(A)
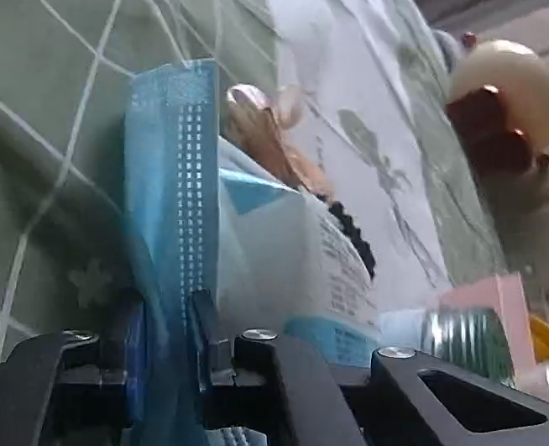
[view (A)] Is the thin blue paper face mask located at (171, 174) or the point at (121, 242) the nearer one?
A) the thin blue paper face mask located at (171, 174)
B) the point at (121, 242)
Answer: A
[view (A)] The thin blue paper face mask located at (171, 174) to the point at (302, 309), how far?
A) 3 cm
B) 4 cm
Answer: B
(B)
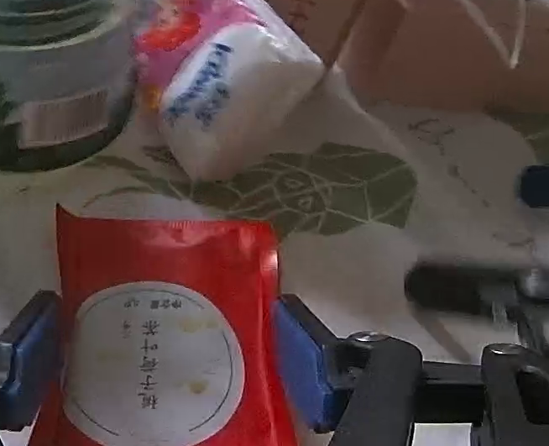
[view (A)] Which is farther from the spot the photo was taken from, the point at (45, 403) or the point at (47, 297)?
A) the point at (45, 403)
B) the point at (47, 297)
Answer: B
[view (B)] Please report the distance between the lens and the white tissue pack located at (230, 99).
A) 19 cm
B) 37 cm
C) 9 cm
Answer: A
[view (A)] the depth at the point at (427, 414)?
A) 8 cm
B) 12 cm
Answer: A
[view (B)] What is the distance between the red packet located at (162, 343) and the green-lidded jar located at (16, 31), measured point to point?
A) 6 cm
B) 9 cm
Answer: B
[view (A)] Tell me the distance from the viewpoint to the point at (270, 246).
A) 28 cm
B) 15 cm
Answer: B
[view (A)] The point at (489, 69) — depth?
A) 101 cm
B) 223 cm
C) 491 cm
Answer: A
